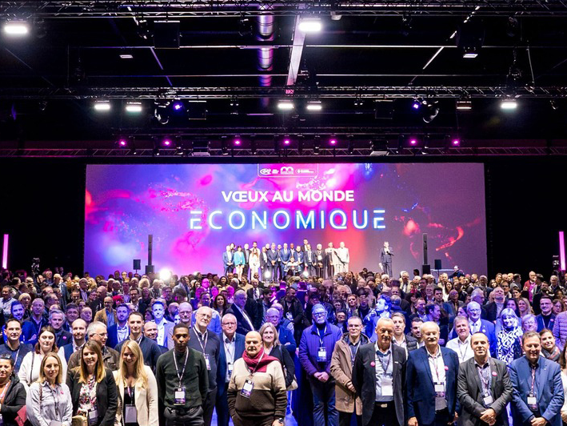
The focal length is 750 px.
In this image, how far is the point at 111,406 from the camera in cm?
642

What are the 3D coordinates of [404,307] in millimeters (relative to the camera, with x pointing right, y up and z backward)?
(2015, -1587, -12303)

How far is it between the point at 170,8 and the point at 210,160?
10.3 metres

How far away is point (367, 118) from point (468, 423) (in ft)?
50.0

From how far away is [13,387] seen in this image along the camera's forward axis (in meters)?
6.18

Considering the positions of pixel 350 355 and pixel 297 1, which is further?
pixel 297 1

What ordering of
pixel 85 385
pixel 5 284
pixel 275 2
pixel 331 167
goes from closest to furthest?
1. pixel 85 385
2. pixel 275 2
3. pixel 5 284
4. pixel 331 167

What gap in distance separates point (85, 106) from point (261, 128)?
4728 millimetres

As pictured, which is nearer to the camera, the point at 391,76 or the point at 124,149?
the point at 391,76

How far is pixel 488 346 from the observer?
6795 mm

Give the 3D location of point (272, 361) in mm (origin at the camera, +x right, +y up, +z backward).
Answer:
(-97, -1351, -6704)

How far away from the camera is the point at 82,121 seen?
22232mm

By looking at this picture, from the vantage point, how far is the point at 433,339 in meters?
6.79

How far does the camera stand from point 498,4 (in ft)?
36.1

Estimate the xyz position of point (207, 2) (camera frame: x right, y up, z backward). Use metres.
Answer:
(-1.10, 3.07, -11.10)

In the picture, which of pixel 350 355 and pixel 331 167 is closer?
pixel 350 355

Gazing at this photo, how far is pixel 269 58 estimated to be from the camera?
14.5 metres

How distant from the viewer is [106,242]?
21475 millimetres

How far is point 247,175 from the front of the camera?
21318 millimetres

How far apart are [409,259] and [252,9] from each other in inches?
468

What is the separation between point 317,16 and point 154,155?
11.7 metres

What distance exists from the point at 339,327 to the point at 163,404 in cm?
312

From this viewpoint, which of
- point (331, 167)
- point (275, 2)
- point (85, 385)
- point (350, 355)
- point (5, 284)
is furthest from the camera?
point (331, 167)
